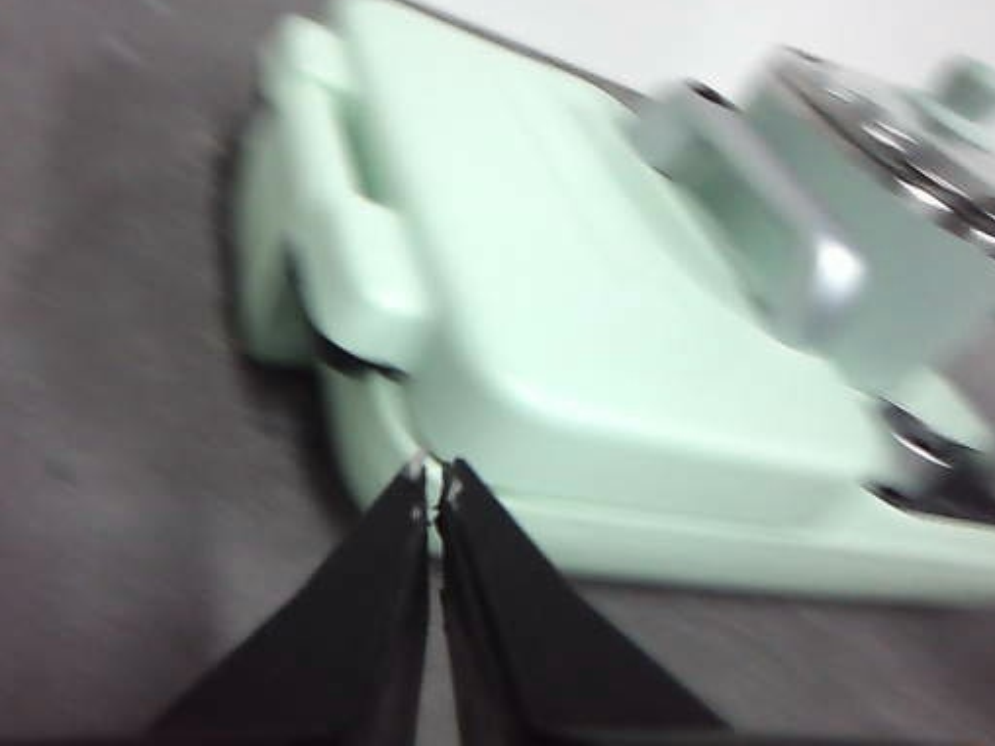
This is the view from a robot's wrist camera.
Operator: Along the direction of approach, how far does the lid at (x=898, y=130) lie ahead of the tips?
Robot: about 10.3 inches
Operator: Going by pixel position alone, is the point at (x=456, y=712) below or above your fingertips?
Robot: below
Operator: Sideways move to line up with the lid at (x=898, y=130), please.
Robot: 7.5 inches to the right
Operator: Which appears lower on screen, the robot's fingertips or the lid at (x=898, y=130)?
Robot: the robot's fingertips
